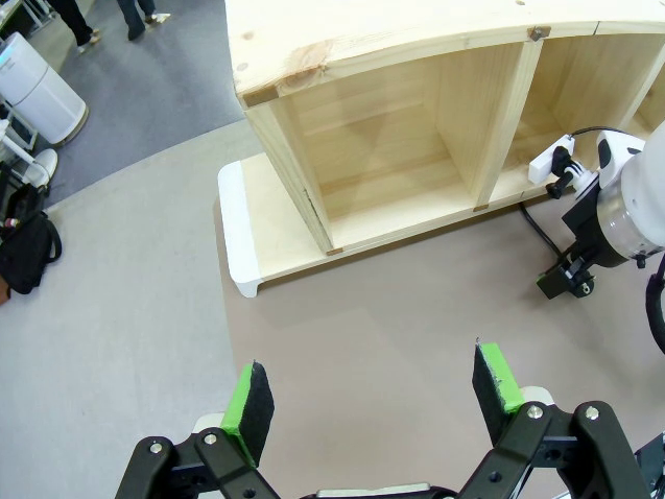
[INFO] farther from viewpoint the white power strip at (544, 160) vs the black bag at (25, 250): The black bag
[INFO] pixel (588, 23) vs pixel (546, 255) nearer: Pixel (588, 23)
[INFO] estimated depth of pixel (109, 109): 1.617m
